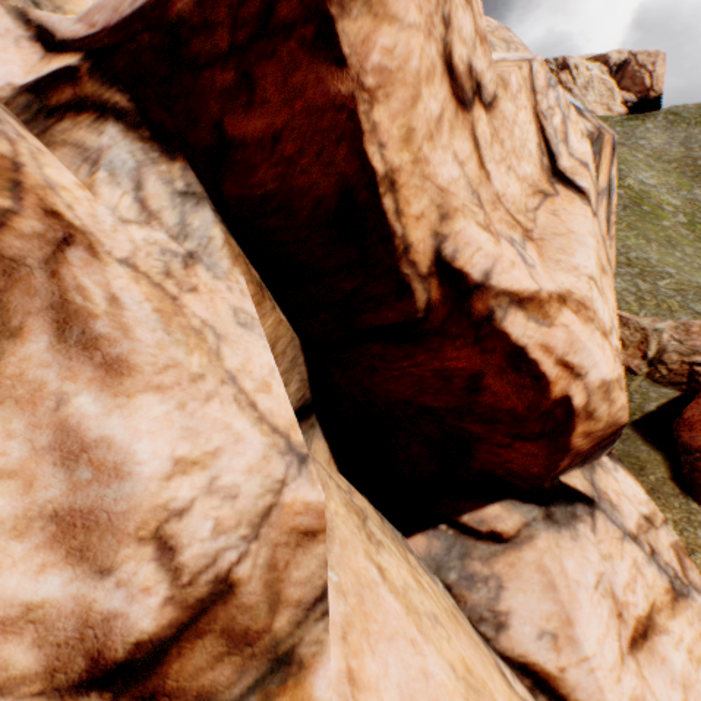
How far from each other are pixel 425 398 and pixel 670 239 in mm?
39181

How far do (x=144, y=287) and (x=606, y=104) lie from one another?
9615cm

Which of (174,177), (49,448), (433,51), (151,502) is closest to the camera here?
(49,448)

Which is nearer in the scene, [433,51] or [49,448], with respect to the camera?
[49,448]

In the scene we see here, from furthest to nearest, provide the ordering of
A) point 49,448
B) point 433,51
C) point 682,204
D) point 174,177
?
point 682,204 > point 433,51 > point 174,177 > point 49,448

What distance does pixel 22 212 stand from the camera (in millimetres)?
3601

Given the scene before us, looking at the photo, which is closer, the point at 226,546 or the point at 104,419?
the point at 104,419

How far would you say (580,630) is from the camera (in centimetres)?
707

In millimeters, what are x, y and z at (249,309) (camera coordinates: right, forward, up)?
(-1089, 4946, 439)

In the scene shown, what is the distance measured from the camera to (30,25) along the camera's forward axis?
5.60 m

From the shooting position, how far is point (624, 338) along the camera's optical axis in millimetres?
22913

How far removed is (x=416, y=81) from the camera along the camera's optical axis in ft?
17.9

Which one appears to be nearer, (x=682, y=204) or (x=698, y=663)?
(x=698, y=663)

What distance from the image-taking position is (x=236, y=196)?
18.9 ft

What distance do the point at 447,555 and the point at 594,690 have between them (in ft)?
8.53

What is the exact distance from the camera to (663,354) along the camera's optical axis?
21.9 m

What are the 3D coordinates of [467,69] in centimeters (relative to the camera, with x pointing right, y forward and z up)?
(160, 659, 390)

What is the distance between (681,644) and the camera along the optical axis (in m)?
7.80

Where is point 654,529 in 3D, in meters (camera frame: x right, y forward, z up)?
(5.52, 8.80, -3.25)

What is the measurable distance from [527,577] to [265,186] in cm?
684

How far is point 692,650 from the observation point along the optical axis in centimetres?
787

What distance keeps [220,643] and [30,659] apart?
1269mm

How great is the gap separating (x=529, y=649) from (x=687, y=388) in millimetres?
17752
